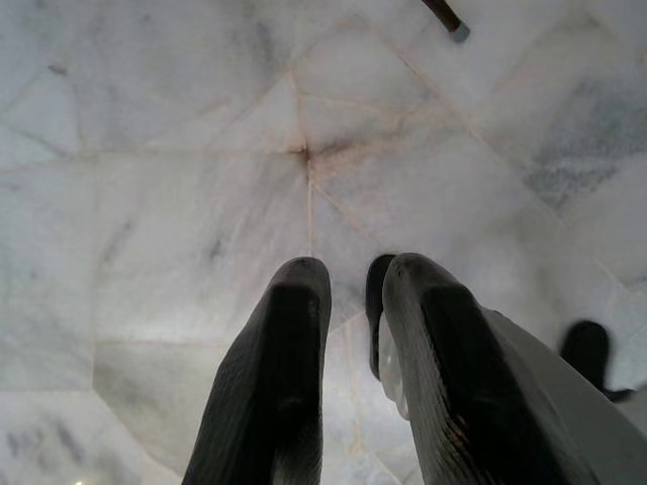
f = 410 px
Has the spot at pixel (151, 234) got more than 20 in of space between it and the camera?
yes

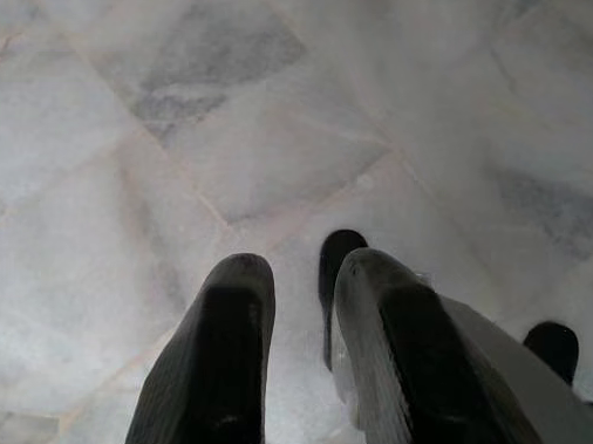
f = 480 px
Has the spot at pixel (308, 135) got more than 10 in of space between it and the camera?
yes

